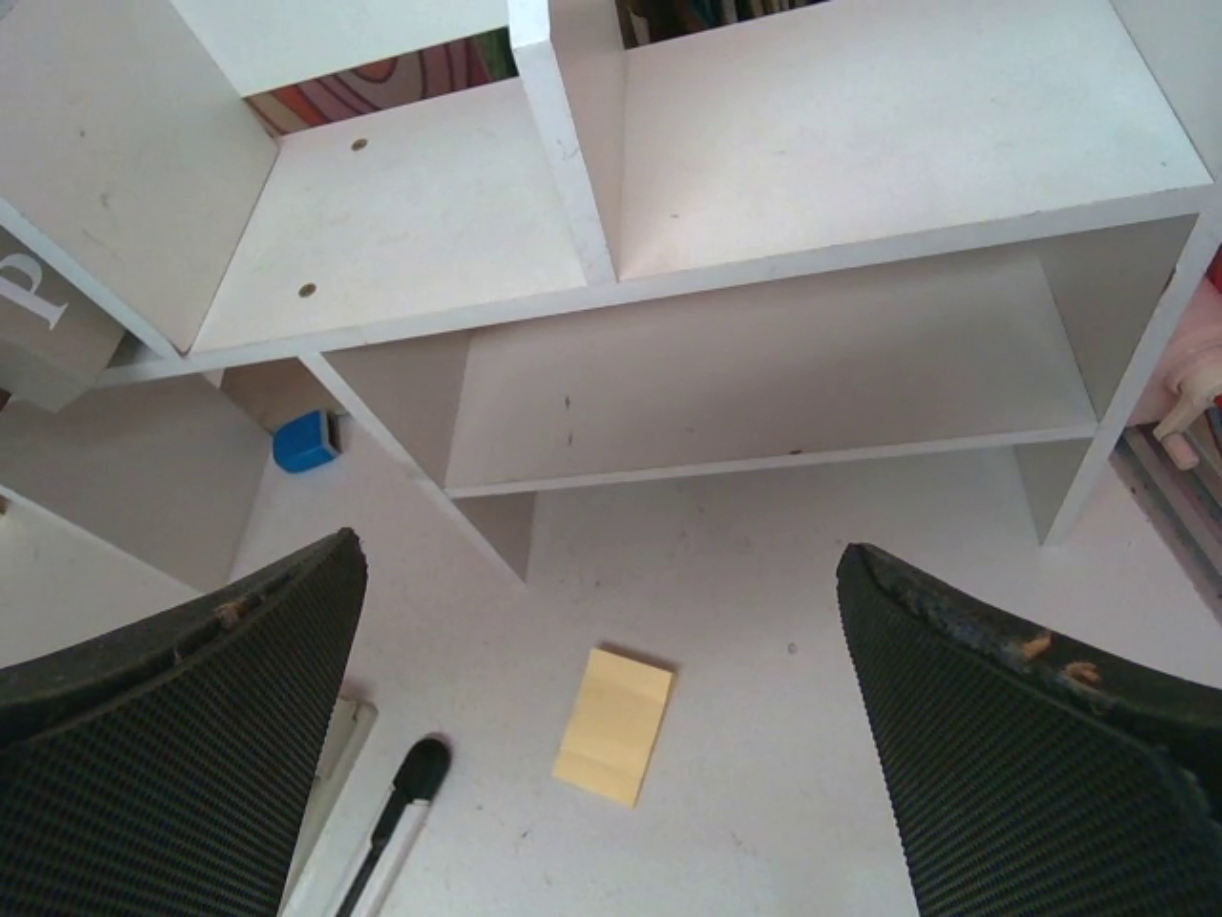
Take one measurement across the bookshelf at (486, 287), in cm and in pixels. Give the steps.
Real span ≈ 39.4 cm
Edges: (81, 287), (1192, 287)
Apparent span = 1192 - 81 = 1111 px
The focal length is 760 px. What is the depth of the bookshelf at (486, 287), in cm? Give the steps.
Depth = focal length × real span / apparent span = 760 × 39.4 / 1111 = 27.0 cm
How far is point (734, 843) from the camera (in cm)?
38.7
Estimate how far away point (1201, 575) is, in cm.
39.5
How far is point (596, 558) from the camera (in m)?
0.494
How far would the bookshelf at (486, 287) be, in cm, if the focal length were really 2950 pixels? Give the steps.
Depth = focal length × real span / apparent span = 2950 × 39.4 / 1111 = 104.6 cm
